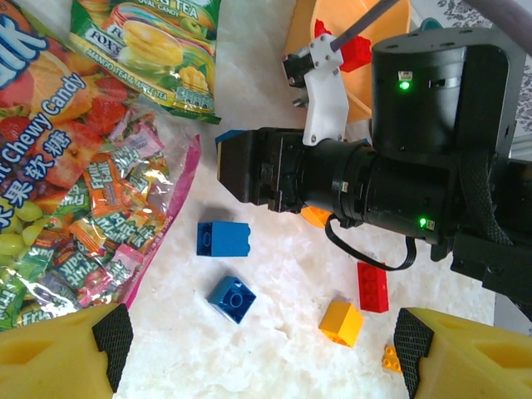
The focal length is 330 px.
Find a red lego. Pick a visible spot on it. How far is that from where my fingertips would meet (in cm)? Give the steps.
Where the fingertips would meet: pixel (263, 321), depth ≈ 9.4 cm
Red lego: pixel (371, 283), depth ≈ 42.8 cm
Ahead = object depth − fingertip depth = 42.8 − 9.4 = 33.4 cm
Right of the fingertips ≈ 14.5 cm
Down from the fingertips ≈ 7.2 cm
Total distance = √(ahead² + right² + down²) = √(33.4² + 14.5² + 7.2²) = 37.1 cm
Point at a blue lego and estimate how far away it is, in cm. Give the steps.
Position in the image: (220, 238)
Edge pixels: (197, 238), (248, 238)
Size in the image = 248 − 197 = 51 px
Real size ≈ 4.8 cm
Distance from the camera = focal length × real size ÷ size in the image = 330 × 4.8 ÷ 51 = 31.1 cm
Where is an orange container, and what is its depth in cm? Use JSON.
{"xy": [338, 14], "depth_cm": 46.9}
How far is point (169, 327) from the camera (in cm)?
29.1
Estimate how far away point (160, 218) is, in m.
0.264
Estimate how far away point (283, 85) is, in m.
0.399
